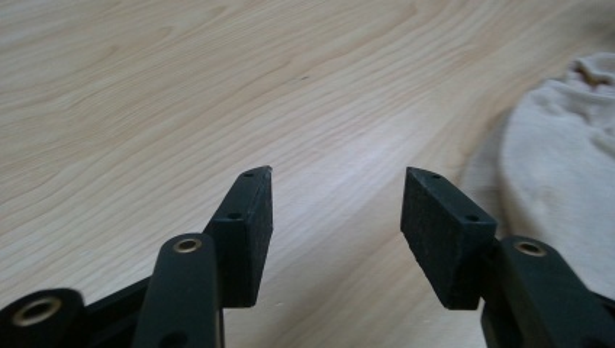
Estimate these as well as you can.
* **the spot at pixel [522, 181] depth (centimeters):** 16.7
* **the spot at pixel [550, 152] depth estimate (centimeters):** 17.6
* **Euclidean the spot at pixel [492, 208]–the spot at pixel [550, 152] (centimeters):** 5.3
